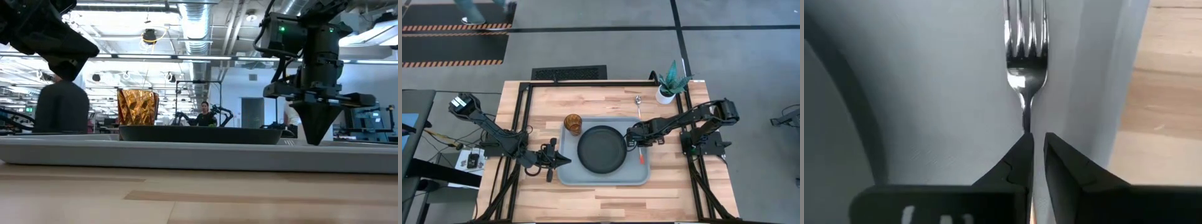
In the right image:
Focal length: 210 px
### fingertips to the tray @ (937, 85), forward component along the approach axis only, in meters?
0.013 m

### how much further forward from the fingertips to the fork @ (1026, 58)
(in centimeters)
0.9 cm

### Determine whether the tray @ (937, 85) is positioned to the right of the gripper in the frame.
no

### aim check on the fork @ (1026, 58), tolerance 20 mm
no

